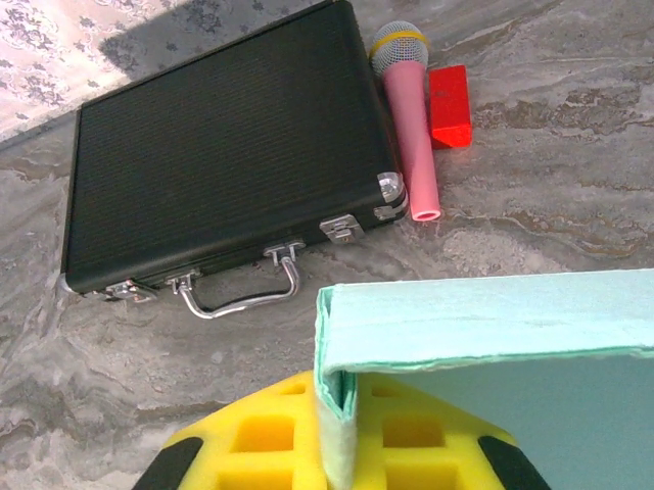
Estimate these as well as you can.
Query: Length of the straight line joining the red block at pixel (450, 107) and the handle at pixel (243, 303), in millimetres?
Result: It comes to 232 mm.
Query: Does a 60 mm opening suffice to grasp the red block at pixel (450, 107) across its width? Return a boolean.
Result: true
Query: Estimate the camera's range to the red block at pixel (450, 107). (Unit: millimetres)
Result: It's roughly 316 mm from the lens.
Query: Distance of the pink microphone at pixel (409, 123) from the lens, in millimetres?
Result: Approximately 322 mm.
Query: From end to end, how long is the red block at pixel (450, 107), in millimetres?
Result: Maybe 65 mm.
